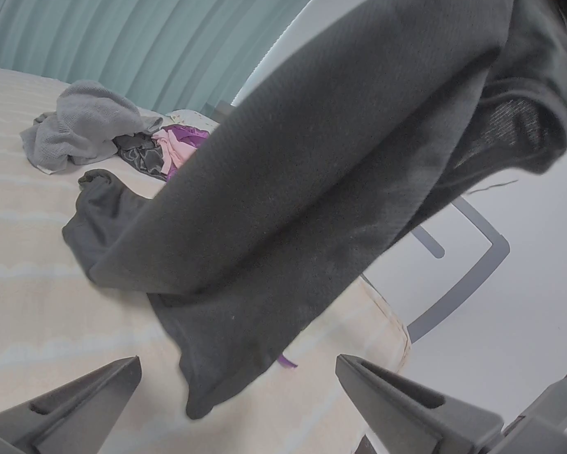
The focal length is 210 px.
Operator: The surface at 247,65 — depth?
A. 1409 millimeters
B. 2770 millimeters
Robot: A
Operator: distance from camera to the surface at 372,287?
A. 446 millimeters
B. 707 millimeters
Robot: B
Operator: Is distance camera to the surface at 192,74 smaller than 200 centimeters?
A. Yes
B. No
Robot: A
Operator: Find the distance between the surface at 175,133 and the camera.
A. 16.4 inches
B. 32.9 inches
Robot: A
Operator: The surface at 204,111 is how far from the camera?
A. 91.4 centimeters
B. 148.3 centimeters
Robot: B
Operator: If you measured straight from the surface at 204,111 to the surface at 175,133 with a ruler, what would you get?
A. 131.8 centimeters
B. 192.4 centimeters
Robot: A
